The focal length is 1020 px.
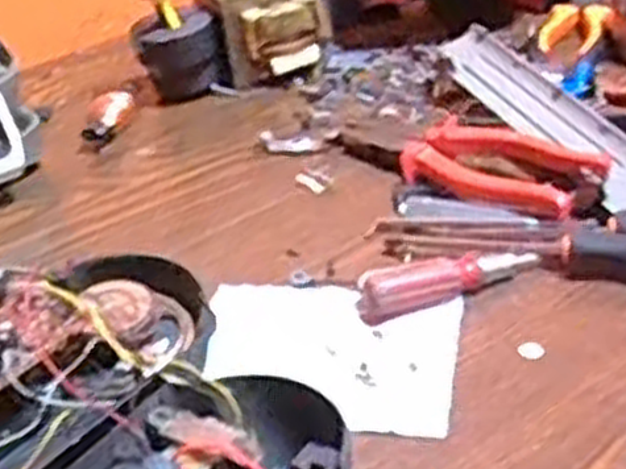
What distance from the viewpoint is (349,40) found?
2.668 ft

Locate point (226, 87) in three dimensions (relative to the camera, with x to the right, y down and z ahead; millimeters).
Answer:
(-67, -113, 777)

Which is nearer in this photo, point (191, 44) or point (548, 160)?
point (548, 160)

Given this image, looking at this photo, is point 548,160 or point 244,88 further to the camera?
point 244,88

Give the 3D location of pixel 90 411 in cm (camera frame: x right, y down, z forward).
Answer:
(-9.6, 7.6, 43.9)

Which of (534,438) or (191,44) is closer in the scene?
(534,438)

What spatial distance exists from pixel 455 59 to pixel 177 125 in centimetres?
20.7

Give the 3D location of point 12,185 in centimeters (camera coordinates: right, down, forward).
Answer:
(-20.4, -3.3, 68.1)

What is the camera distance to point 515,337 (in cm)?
51.0

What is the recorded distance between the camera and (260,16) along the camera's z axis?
749mm

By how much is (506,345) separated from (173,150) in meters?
0.305

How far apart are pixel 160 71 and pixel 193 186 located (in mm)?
143

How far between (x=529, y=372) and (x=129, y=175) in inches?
12.58

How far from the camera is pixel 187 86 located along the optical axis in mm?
771

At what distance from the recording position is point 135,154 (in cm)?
71.5

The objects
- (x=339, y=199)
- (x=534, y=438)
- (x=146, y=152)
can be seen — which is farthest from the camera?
(x=146, y=152)

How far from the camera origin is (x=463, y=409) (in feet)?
1.551

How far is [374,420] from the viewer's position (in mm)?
472

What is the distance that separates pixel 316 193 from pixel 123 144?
0.168 metres

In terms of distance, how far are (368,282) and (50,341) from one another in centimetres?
16.5

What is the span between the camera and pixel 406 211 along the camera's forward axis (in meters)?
0.605

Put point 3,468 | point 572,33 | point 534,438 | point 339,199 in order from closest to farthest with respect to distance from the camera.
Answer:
1. point 3,468
2. point 534,438
3. point 339,199
4. point 572,33

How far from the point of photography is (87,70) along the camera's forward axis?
83.7 centimetres
